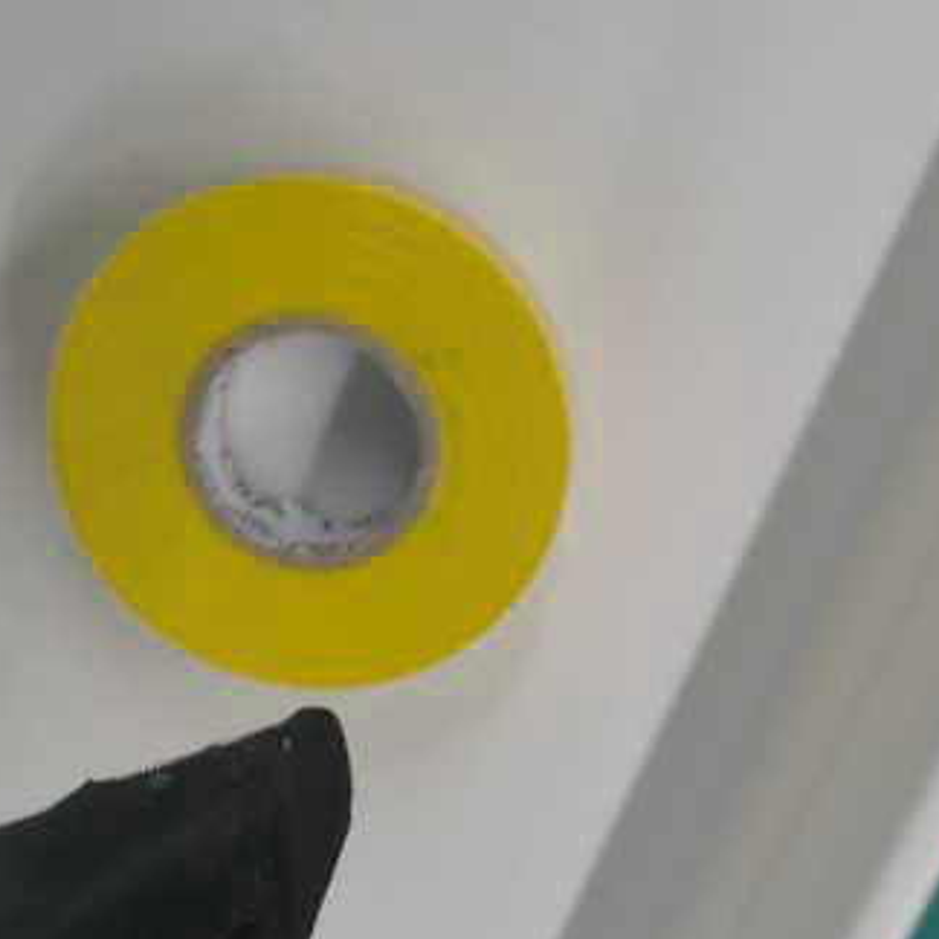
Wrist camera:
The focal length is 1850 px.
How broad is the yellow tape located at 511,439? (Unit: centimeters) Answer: Maybe 7.2 cm.
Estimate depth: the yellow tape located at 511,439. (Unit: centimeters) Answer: The depth is 25.9 cm.
